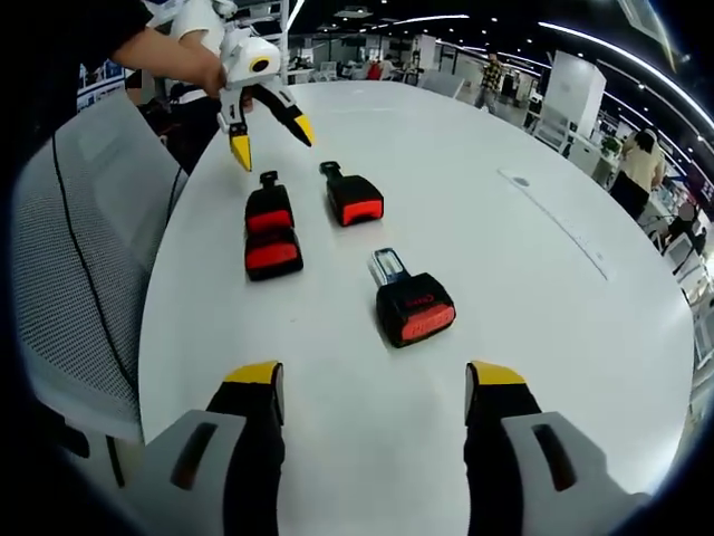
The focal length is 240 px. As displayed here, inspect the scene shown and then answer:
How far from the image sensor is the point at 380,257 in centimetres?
23.1

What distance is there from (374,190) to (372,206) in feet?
0.07

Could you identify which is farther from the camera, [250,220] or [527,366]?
[250,220]

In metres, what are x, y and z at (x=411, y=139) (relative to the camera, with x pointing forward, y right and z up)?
(0.468, 0.103, 0.285)

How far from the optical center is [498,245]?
263 mm

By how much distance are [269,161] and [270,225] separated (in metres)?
0.23

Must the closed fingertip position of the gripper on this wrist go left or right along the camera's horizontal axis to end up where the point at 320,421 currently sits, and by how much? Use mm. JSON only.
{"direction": "left", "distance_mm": 33}

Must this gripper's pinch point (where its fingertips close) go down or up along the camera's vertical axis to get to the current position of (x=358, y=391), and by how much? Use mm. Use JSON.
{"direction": "down", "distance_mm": 24}

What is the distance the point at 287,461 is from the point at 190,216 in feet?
1.08

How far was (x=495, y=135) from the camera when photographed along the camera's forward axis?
24.13 inches

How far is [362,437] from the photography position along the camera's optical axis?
0.13 metres

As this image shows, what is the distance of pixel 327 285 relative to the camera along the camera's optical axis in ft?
0.68

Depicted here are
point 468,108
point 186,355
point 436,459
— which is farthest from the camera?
point 468,108

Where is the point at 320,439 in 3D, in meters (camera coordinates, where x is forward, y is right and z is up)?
(0.123, -0.029, -0.113)

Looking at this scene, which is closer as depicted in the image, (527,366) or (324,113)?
(527,366)

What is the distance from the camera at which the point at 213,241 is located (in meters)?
0.24

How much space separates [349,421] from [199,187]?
1.375ft

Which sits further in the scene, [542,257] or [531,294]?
[542,257]

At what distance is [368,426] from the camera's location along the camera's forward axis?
0.434 feet

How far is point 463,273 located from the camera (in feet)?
0.75

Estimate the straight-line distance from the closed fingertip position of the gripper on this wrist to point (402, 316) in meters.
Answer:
0.05

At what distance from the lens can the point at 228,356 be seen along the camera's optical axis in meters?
0.15

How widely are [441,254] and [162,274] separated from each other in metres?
0.32

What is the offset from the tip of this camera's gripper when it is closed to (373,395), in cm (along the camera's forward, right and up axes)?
(2.2, 0.2, -2.7)

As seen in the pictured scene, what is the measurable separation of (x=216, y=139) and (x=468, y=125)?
2.552 feet

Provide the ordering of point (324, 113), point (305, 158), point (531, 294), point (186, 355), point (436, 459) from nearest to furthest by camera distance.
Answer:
point (436, 459)
point (186, 355)
point (531, 294)
point (305, 158)
point (324, 113)

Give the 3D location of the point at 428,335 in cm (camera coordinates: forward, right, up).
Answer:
(17.4, 5.0, -5.3)
